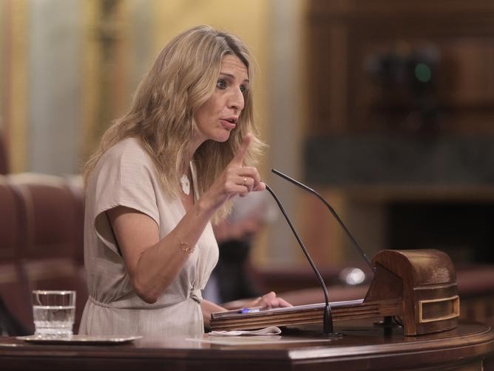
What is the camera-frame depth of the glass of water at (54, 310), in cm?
439.1
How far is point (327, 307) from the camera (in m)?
4.391
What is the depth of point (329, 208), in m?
4.641
